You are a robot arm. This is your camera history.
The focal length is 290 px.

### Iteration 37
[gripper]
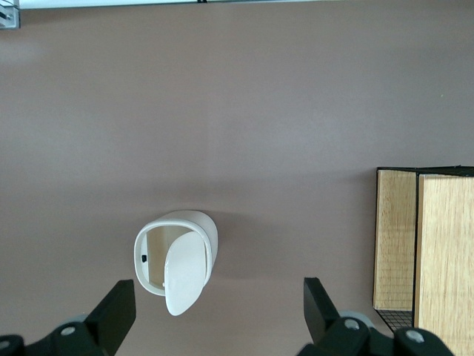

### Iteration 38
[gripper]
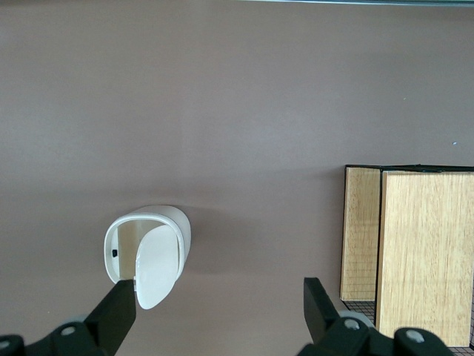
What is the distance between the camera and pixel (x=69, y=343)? 8.8 centimetres
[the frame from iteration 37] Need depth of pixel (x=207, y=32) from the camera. 58.8 centimetres
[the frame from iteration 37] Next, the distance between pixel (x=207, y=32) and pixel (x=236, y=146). 24.3 centimetres
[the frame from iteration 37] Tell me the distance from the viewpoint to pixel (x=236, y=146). 60.0 centimetres
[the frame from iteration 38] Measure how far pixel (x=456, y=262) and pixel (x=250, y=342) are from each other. 44.1 centimetres
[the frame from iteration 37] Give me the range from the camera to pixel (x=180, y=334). 63.6 centimetres
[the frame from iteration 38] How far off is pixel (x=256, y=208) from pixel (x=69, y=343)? 53.6 centimetres
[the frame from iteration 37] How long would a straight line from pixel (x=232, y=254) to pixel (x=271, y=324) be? 17.9 centimetres
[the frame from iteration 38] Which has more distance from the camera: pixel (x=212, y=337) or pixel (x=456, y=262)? pixel (x=212, y=337)
